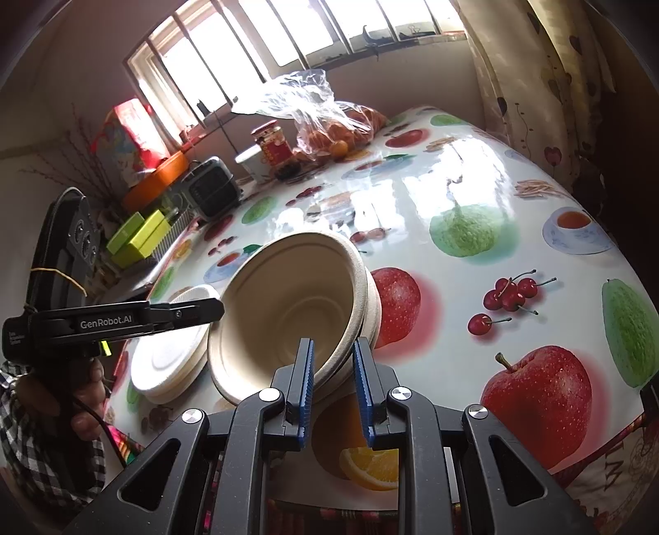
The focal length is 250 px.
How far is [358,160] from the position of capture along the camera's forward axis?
17.58 inches

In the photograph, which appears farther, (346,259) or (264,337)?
(264,337)

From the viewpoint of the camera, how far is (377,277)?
0.23m

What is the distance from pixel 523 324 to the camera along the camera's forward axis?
0.14 m

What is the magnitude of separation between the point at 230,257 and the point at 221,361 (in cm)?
25.7

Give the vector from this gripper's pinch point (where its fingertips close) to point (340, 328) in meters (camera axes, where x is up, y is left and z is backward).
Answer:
(0.001, -0.007, -0.053)

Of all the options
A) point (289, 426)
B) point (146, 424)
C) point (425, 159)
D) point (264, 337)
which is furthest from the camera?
point (425, 159)

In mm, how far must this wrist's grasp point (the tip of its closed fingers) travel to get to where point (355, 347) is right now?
21

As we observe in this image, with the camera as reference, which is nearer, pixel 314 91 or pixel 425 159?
pixel 425 159

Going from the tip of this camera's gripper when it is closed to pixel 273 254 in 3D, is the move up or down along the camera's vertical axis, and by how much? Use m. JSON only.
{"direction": "up", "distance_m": 0.057}

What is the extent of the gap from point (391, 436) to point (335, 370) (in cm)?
5.7

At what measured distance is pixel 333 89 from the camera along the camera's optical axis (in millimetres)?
581

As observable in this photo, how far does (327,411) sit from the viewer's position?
0.539 feet

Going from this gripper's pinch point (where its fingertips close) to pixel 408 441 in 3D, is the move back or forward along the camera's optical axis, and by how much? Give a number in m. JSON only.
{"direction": "back", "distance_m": 0.073}

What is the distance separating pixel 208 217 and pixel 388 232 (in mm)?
455

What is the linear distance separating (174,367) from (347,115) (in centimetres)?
56.0

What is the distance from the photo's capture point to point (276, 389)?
8.0 cm

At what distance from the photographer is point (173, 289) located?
0.42m

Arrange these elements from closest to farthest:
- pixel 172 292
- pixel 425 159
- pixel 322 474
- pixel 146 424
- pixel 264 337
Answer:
pixel 322 474 < pixel 264 337 < pixel 146 424 < pixel 425 159 < pixel 172 292

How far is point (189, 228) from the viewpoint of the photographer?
0.64 metres

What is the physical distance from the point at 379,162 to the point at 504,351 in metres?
0.37

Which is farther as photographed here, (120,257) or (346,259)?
(120,257)

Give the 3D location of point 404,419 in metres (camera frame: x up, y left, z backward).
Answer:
(-0.045, -0.024, -0.070)

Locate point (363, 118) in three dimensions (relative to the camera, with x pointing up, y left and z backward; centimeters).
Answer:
(35.6, -7.7, -47.7)

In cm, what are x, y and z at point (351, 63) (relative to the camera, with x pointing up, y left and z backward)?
(61.3, -6.3, -52.2)

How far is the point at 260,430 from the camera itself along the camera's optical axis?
61mm

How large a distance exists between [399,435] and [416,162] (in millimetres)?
384
